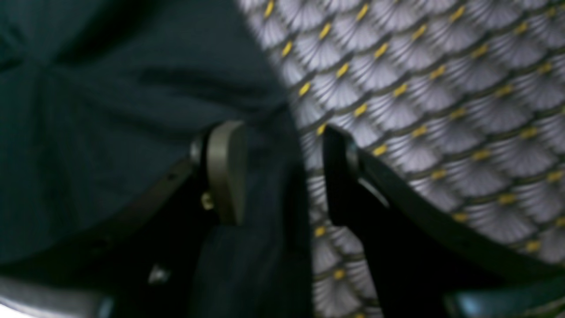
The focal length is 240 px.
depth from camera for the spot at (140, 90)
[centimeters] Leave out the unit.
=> 15.9
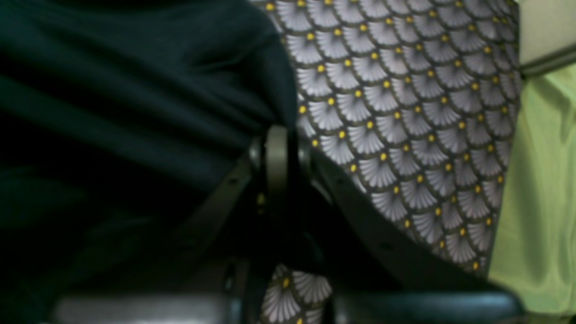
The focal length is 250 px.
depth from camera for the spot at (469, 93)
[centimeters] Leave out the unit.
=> 22.9
